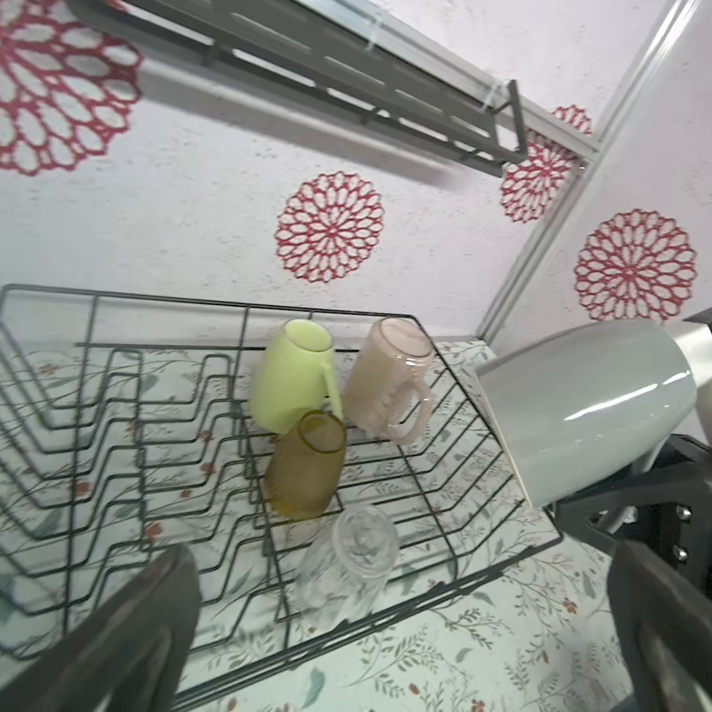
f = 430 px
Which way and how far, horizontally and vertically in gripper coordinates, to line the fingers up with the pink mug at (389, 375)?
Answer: Left: 18 millimetres; down: 192 millimetres.
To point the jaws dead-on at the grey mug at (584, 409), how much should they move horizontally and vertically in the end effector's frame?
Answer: Right: 88 millimetres; down: 43 millimetres.
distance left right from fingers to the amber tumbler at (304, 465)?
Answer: Left: 93 millimetres.
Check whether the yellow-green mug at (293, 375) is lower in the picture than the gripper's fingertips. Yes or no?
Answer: No.
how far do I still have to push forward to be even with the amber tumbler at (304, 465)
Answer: About 243 millimetres.
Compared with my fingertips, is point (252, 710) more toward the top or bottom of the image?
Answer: Bottom.
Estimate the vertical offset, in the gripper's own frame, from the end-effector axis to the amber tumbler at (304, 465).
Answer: Down: 202 millimetres.
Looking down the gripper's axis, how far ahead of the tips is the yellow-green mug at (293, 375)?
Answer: About 325 millimetres.
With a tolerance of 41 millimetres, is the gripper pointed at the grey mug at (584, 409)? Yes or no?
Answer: No.
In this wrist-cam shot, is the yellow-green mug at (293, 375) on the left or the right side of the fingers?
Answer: Left.
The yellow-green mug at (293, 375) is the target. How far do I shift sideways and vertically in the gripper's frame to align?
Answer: Left: 118 millimetres; down: 163 millimetres.
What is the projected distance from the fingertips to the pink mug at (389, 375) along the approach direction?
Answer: About 368 millimetres.
